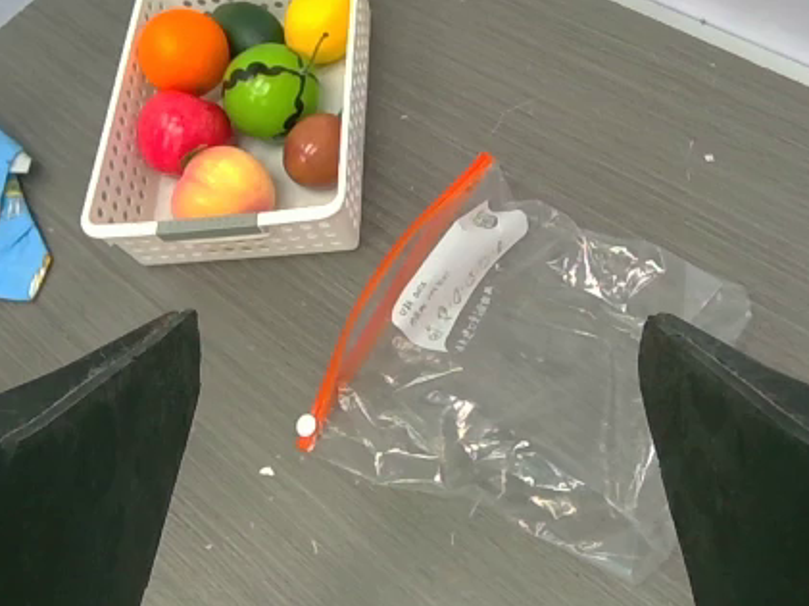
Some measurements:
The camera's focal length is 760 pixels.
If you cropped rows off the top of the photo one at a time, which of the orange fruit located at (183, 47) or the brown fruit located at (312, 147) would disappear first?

the orange fruit

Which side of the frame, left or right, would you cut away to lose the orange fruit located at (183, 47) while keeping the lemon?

left

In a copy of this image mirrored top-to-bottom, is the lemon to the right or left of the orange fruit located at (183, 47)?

right

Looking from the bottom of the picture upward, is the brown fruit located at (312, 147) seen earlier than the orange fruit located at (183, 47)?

yes

